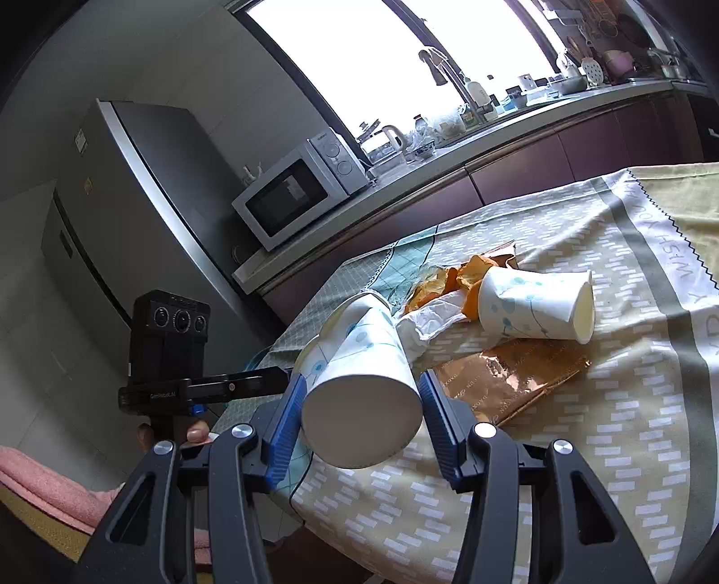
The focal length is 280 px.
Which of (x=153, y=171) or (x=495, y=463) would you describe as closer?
(x=495, y=463)

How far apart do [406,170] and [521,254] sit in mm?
554

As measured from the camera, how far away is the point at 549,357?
143 millimetres

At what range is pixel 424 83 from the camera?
986 mm

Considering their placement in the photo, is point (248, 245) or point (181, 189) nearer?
point (181, 189)

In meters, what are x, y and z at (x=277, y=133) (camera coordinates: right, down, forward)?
(-0.391, -0.825, 1.044)

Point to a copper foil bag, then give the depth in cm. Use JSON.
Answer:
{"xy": [512, 382], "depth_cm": 15.0}

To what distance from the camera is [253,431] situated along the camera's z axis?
7.7 cm

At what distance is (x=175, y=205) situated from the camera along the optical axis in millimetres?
686

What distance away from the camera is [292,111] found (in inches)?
39.11

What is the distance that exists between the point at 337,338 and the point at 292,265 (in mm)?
656

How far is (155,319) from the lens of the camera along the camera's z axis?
0.603ft

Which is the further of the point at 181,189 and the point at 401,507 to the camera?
the point at 181,189

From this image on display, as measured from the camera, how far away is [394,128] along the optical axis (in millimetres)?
937

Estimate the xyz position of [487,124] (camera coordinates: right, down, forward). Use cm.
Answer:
(54.0, -79.9, 88.9)

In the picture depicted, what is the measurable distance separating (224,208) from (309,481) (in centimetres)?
104.4

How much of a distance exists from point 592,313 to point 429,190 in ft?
2.025

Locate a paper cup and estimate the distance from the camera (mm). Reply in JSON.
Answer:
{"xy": [360, 382], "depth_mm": 98}

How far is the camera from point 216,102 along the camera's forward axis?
0.929 m
